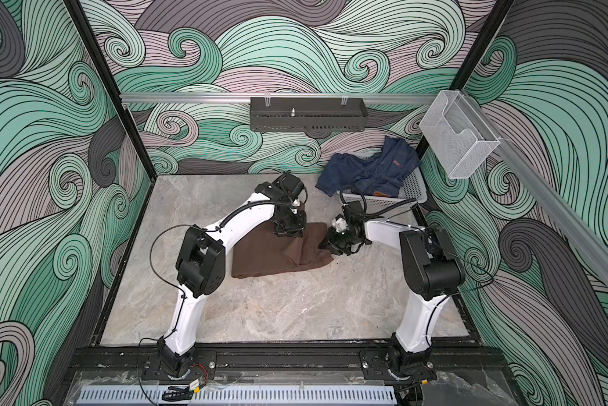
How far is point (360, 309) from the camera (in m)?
0.86
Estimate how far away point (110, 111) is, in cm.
96.9
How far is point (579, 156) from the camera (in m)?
0.59
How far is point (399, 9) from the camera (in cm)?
79.7
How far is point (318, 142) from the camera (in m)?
1.18
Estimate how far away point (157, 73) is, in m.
0.94
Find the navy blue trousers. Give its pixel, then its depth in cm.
(397, 157), 114.2 cm
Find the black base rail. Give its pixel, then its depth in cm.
(93, 360), 76.2 cm
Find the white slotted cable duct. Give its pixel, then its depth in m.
(372, 394), 0.715 m
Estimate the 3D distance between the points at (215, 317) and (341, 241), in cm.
47.0
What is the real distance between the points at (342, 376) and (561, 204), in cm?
67.0
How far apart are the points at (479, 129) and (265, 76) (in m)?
0.70
